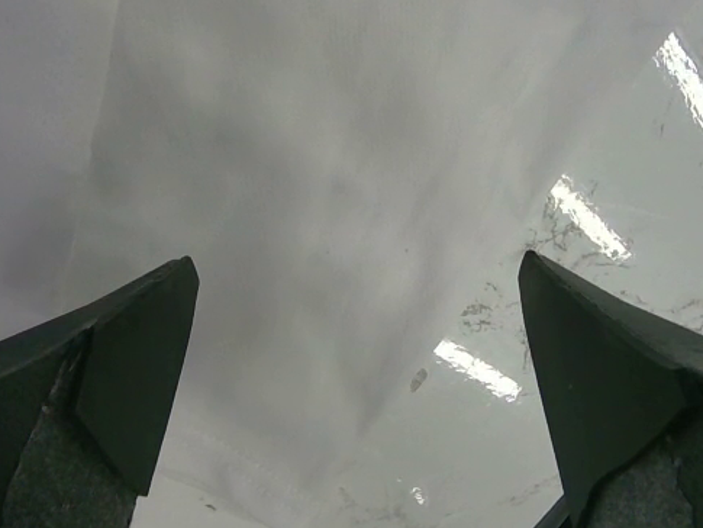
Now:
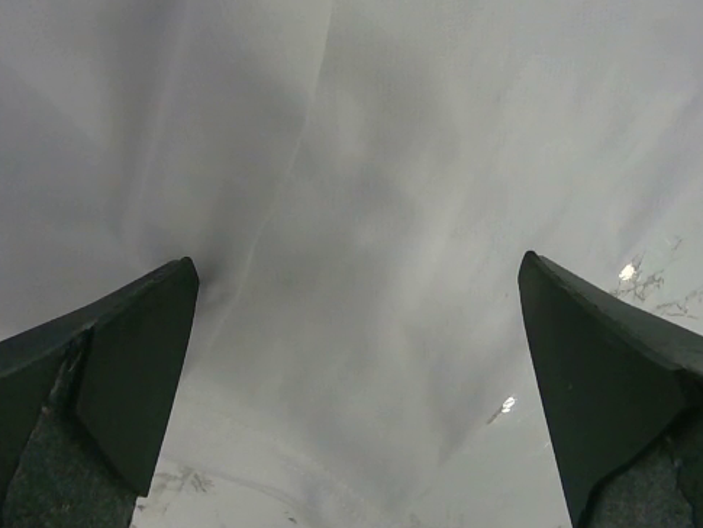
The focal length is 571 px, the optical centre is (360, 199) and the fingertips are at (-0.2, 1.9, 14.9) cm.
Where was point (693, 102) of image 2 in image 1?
[579, 31]
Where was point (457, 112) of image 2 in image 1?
[315, 52]
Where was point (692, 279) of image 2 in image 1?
[615, 225]
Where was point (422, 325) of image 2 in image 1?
[318, 288]
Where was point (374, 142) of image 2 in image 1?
[227, 87]
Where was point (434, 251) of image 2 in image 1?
[316, 207]
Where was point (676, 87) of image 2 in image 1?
[556, 16]
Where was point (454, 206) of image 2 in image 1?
[331, 157]
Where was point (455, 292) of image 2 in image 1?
[349, 250]
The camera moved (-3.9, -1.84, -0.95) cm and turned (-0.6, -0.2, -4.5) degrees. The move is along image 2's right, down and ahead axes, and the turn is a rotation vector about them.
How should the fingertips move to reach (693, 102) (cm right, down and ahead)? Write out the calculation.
In image 1: (579, 31)
Lens distortion: small
Without the rotation = (579, 31) rotated by (0.6, 0.2, 4.5) degrees = (595, 42)
Disparity in x = 595 - 693 = -98 px
Pixels from centre = 595 - 360 = 235 px
Depth = (focal length · move right - pixels from centre · move ahead) / disparity = (571 · (-3.9) - 235 · (-0.95)) / (-98) = (-2226.9 - (-223.25)) / (-98) = -2003.65 / (-98) = 20.4 cm
Right of the camera = (x - centre x) · depth / focal length = (693 - 360) · 20.4 / 571 = 11.9 cm
Down from the camera = (y - centre y) · depth / focal length = (102 - 199) · 20.4 / 571 = -3.5 cm
From the fingertips = (right, down, depth) - fingertips = (11.9, -3.5, 20.4) - (-0.2, 1.9, 14.9) = (12.1, -5.4, 5.5) cm
Between the fingers? no
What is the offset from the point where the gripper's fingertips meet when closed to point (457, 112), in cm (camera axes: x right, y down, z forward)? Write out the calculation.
In image 1: (315, 52)
Lens distortion: small
Without the rotation = (315, 52) rotated by (0.6, 0.2, 4.5) degrees = (329, 43)
Disparity in x = 329 - 457 = -128 px
Pixels from centre = 329 - 360 = -31 px
Depth = (focal length · move right - pixels from centre · move ahead) / disparity = (571 · (-3.9) - (-31) · (-0.95)) / (-128) = (-2226.9 - 29.45) / (-128) = -2256.35 / (-128) = 17.6 cm
Right of the camera = (x - centre x) · depth / focal length = (457 - 360) · 17.6 / 571 = 3.0 cm
Down from the camera = (y - centre y) · depth / focal length = (112 - 199) · 17.6 / 571 = -2.7 cm
From the fingertips = (right, down, depth) - fingertips = (3.0, -2.7, 17.6) - (-0.2, 1.9, 14.9) = (3.2, -4.6, 2.7) cm
Between the fingers? no
